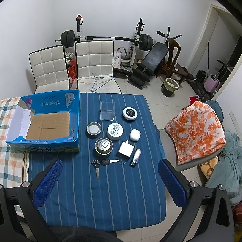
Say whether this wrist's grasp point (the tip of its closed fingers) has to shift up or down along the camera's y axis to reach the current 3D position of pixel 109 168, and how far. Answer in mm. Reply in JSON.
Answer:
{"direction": "down", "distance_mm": 141}

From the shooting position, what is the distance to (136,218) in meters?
0.318

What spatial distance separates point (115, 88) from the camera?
1108 mm

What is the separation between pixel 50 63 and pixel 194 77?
3.160m

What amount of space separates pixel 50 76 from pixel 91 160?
1063 millimetres

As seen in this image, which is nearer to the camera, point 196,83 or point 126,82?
point 126,82

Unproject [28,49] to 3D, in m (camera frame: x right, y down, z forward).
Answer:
(-1.049, -0.875, 0.807)

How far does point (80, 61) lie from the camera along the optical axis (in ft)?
3.280

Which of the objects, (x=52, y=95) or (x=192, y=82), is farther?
(x=192, y=82)

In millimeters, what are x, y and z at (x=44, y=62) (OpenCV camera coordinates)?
(-757, -614, 860)

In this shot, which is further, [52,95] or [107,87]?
[107,87]

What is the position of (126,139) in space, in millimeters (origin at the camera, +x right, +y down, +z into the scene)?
(26, 82, 502)

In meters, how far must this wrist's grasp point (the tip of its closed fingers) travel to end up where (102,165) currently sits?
0.327

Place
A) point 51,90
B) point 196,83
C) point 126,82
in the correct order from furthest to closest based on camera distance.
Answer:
point 196,83 → point 126,82 → point 51,90

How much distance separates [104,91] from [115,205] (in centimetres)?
94.5

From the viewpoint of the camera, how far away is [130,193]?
0.376 metres

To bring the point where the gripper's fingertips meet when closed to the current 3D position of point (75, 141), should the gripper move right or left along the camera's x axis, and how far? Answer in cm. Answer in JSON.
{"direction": "left", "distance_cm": 13.7}

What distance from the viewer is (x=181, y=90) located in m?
2.085

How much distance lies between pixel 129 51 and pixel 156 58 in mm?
636

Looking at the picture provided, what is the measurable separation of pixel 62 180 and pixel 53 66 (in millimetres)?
1092

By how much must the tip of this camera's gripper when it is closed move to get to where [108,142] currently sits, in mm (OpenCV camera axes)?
(-36, 38, 301)

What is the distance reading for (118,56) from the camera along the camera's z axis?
193.9cm

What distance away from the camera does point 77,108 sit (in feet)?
1.412

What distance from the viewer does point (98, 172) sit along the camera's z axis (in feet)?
1.323

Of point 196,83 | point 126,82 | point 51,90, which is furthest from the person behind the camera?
point 196,83

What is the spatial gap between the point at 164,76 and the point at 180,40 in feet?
3.111

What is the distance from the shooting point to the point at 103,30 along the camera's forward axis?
1.567m
